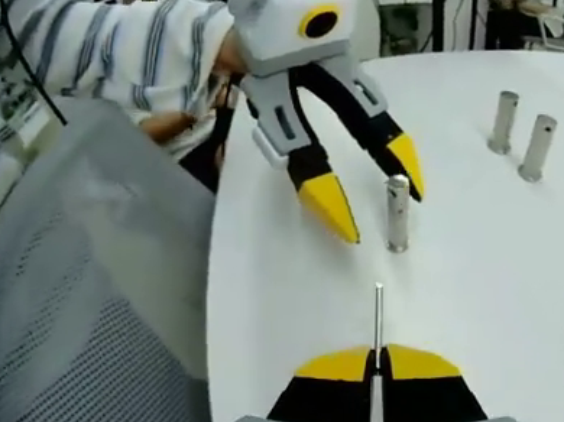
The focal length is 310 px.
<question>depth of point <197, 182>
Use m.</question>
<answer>0.319 m</answer>
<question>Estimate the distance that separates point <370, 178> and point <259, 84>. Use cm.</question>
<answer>13.7 cm</answer>
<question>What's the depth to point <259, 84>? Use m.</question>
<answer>0.195 m</answer>
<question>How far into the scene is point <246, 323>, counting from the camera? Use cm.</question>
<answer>20.9 cm</answer>
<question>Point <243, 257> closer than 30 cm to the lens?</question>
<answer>yes</answer>
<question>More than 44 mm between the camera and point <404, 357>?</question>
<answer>yes</answer>
